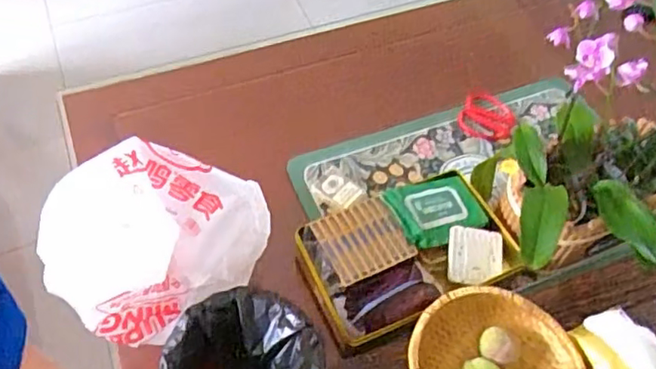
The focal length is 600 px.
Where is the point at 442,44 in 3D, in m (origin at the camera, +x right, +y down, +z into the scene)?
(0.235, -0.286, 1.242)

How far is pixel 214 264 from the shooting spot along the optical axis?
0.815 m

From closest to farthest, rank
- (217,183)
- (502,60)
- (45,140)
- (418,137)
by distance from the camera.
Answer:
1. (217,183)
2. (418,137)
3. (502,60)
4. (45,140)

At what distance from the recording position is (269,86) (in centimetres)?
117.1

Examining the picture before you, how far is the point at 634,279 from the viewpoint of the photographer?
900 mm

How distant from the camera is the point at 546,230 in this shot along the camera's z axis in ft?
2.678

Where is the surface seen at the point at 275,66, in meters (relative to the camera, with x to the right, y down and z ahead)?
(-0.102, -0.230, 1.178)

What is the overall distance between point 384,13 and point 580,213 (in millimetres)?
615

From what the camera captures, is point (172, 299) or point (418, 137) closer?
point (172, 299)

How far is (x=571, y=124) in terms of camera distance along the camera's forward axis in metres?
0.878

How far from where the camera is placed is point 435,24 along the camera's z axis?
4.126 ft

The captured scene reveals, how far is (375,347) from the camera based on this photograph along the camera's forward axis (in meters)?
0.806

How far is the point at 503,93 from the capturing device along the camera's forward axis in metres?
1.178

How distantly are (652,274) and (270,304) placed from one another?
1.864 feet

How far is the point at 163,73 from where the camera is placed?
1156mm

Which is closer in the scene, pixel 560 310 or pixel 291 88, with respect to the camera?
pixel 560 310

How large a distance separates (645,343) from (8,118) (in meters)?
1.683

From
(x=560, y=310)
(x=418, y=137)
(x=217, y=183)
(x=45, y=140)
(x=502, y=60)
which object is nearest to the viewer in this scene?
(x=217, y=183)

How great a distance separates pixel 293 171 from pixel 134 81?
1.229 feet

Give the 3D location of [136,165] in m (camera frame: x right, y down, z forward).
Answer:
(-0.227, -0.022, 0.705)

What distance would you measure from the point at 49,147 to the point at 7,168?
15.3cm

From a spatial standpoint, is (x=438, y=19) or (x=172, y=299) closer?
(x=172, y=299)

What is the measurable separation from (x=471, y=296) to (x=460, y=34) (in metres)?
0.646
